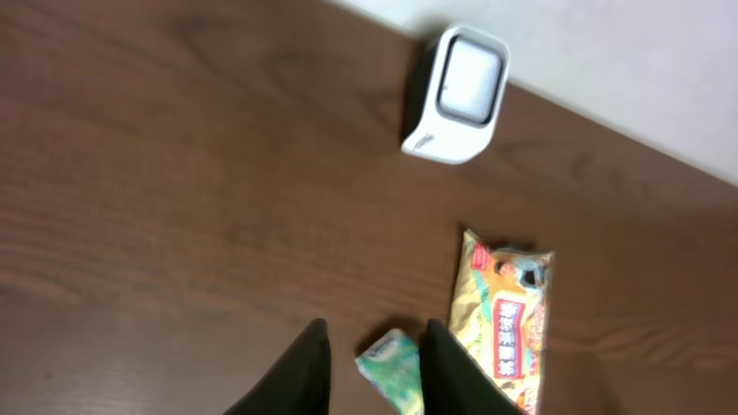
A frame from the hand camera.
Question: Say whether the packet at pixel (x=498, y=306) is less than 19 cm from the pincer tips.
A: No
B: Yes
Answer: A

